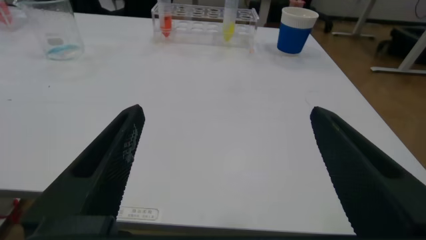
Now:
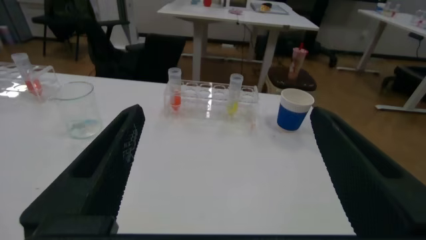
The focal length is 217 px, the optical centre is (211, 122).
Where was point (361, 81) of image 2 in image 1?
[356, 45]
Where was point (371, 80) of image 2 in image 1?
[367, 44]
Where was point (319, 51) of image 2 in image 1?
hidden
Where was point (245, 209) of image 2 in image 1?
[247, 115]
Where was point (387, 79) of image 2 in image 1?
[383, 42]
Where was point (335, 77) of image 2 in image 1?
[330, 41]
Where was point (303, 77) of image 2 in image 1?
hidden
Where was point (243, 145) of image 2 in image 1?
[242, 65]
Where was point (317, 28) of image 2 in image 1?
out of view
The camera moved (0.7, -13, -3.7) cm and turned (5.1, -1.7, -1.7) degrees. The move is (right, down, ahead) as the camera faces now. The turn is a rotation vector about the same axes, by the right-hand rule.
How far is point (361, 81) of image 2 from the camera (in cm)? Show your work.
Match in image 1: (356, 45)
Lens distortion: small
With the camera's turn undone = (356, 45) rotated by (-5.1, 1.7, 1.7) degrees = (363, 69)
Parallax in y = 69 - 81 = -12 px
Pixels from centre = 69 - 122 = -53 px
Depth = (focal length * move down - pixels from centre * move ahead) / parallax = (217 * (-13) - (-53) * (-3.7)) / (-12) = (-2821 - 196.1) / (-12) = -3017.1 / (-12) = 251.4 cm
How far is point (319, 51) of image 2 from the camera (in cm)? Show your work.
Match in image 1: hidden, so can't triangulate
Depth by eye ≈ 294.2 cm
